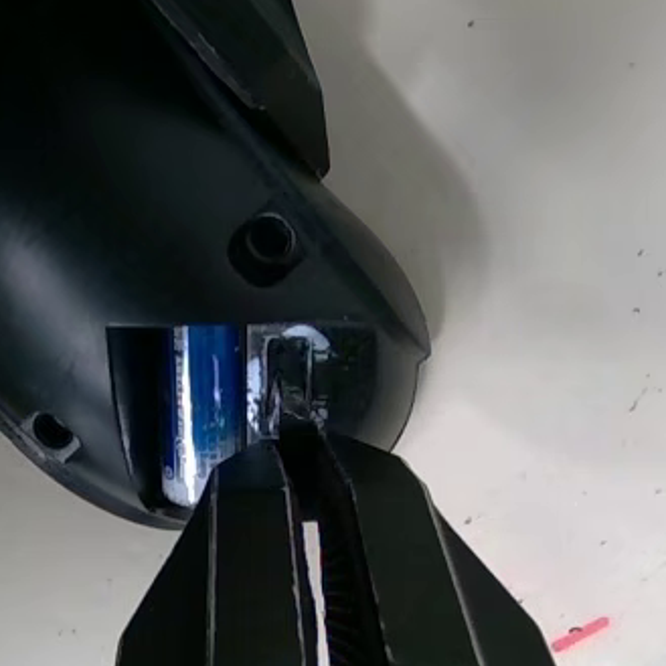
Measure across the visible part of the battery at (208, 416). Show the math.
True span ≈ 1.2 cm
Endpoints: (169, 415), (244, 418)
Apparent span = √((244 − 169)² + (418 − 415)²) = 75 px
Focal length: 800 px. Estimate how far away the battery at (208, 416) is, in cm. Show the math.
Distance = focal length × true span / apparent span = 800 × 1.2 / 75 = 12.8 cm
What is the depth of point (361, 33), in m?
0.117
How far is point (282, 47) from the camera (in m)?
0.097
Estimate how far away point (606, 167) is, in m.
0.121
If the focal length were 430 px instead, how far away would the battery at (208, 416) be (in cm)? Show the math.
Distance = focal length × true span / apparent span = 430 × 1.2 / 75 = 6.9 cm
